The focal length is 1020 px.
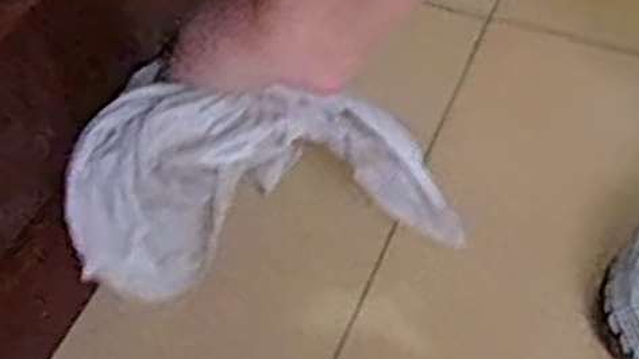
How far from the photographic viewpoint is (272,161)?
0.468 meters

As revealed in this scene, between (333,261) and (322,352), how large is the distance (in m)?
0.059

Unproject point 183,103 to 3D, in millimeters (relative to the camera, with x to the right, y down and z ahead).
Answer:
(-58, -33, 430)

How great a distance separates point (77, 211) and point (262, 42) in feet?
0.376

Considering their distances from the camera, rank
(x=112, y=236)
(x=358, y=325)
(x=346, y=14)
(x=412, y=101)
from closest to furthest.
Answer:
1. (x=346, y=14)
2. (x=112, y=236)
3. (x=358, y=325)
4. (x=412, y=101)

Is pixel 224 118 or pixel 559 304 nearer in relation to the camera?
pixel 224 118

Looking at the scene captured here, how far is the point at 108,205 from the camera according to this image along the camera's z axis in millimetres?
441

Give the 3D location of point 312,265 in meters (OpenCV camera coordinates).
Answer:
(-0.004, 0.047, 0.554)

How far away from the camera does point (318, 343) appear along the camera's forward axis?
0.519 metres

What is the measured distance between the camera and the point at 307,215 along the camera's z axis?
1.885 ft

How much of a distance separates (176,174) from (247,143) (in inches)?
1.40

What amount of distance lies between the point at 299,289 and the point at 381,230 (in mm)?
56

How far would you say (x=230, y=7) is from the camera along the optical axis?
0.424 meters

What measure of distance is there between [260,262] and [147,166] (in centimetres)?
14.4

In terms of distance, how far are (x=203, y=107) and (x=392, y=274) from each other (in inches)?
6.51

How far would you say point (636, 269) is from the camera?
51.5cm

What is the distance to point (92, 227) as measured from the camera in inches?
17.63

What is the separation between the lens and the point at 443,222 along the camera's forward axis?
0.484 metres

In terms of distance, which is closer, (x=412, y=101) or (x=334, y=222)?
(x=334, y=222)

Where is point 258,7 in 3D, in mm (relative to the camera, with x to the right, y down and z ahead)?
(-25, -70, 410)

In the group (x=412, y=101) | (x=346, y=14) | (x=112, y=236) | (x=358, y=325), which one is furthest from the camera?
(x=412, y=101)

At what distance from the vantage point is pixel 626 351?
19.54 inches

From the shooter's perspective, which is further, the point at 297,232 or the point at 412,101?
the point at 412,101
